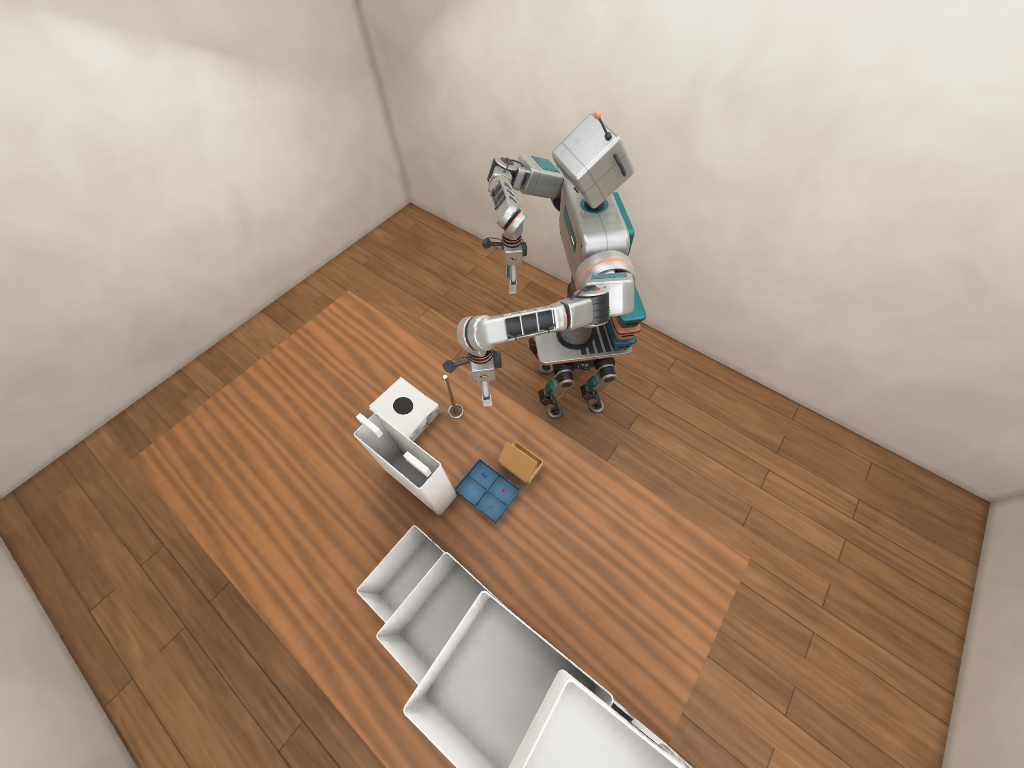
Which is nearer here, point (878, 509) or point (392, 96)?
point (878, 509)

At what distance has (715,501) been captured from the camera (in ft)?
7.28

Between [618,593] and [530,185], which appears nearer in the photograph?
[618,593]

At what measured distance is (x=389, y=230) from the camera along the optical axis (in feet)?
11.28

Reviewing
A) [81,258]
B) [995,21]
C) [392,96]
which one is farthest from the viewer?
[392,96]

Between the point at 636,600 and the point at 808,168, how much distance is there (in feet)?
5.92

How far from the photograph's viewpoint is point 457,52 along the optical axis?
227.4 cm

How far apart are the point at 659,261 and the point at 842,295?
2.960ft

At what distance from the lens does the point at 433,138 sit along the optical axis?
9.428 ft

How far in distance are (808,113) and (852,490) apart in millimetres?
1910

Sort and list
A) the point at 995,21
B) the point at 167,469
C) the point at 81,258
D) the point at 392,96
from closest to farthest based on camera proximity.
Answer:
the point at 995,21 → the point at 167,469 → the point at 81,258 → the point at 392,96

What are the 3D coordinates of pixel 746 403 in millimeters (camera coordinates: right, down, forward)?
(1458, 121, 2520)

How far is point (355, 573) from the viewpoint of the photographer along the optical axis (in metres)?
1.40

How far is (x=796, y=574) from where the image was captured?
2027mm

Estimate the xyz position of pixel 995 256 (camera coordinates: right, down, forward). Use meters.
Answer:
(1.773, -0.468, 1.486)

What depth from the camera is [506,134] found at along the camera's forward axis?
2.46 m

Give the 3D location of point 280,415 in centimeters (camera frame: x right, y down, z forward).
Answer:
(-98.4, 13.4, 172.2)

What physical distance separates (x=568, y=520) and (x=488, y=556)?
0.31 m

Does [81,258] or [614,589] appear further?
[81,258]

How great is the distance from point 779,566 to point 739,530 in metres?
0.23

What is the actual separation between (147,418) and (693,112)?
3.50 m

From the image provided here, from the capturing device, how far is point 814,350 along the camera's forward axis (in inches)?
86.49

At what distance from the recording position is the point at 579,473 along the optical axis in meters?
1.56
